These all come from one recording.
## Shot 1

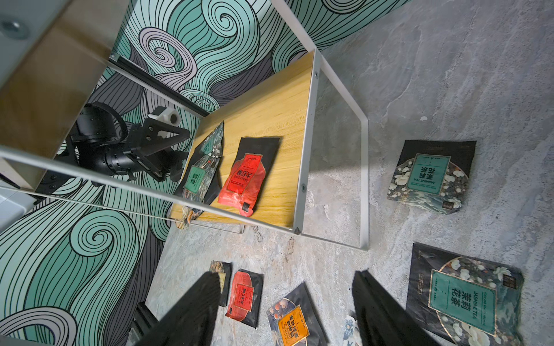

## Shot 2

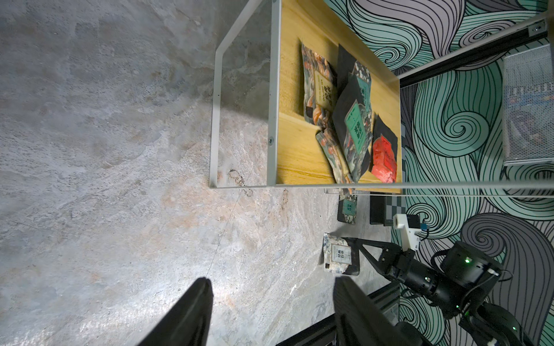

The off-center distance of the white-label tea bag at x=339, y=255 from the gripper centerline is 15.6 centimeters to the right.
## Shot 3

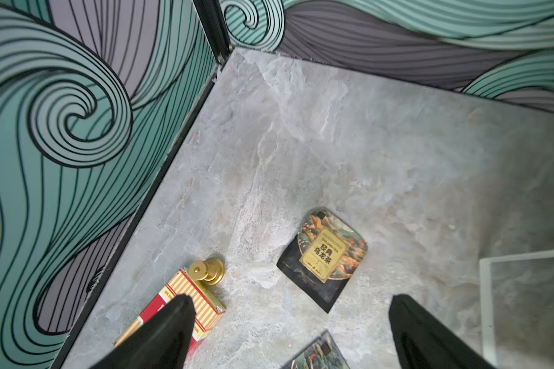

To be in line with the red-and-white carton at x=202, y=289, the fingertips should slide 9.9 centimeters to the left.
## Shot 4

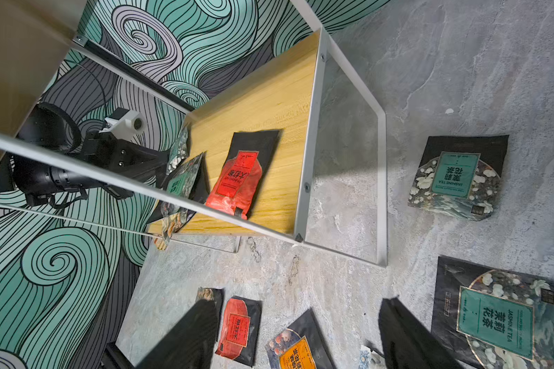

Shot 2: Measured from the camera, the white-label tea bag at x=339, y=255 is 45.5 centimeters away.
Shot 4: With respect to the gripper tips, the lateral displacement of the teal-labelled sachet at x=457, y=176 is 17.3 centimeters to the right.
